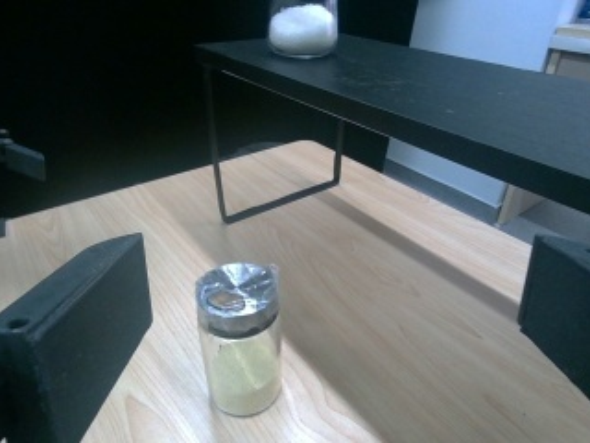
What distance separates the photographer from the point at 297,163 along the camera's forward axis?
73.0cm

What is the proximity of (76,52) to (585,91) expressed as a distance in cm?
101.8

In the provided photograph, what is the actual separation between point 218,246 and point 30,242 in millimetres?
244

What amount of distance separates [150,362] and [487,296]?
33.7cm

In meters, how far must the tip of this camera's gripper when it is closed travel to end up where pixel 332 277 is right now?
0.340

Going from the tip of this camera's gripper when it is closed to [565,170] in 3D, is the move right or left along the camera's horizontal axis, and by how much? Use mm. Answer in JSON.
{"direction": "right", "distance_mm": 112}

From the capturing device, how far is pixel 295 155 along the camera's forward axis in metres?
0.760

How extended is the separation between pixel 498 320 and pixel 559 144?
233 mm

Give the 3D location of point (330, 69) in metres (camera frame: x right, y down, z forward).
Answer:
(0.032, -0.135, 0.357)

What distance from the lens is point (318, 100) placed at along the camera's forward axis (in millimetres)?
304

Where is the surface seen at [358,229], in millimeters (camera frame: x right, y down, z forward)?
(85, 11, 534)

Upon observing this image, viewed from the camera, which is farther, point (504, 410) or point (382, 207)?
point (382, 207)

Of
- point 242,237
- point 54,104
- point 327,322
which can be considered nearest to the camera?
point 327,322

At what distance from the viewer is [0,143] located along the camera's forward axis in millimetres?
446

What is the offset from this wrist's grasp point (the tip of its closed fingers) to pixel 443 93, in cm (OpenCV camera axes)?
(9.8, -10.0, 17.9)

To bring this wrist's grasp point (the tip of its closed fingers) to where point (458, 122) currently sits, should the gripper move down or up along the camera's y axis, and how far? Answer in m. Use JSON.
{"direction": "up", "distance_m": 0.064}

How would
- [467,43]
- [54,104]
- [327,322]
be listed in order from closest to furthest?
[327,322], [54,104], [467,43]

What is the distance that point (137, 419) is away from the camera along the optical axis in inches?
11.83

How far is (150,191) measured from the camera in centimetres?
63.9

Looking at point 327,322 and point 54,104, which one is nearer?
point 327,322

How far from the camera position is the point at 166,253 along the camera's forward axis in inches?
19.25

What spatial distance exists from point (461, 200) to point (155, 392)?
5.839ft

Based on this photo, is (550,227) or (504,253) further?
(550,227)

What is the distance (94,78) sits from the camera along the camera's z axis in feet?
3.229

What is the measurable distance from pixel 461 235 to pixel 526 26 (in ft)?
4.150

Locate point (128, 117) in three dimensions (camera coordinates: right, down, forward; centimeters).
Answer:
(-44.1, -27.6, 106.3)

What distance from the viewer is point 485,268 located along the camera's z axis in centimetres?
45.7
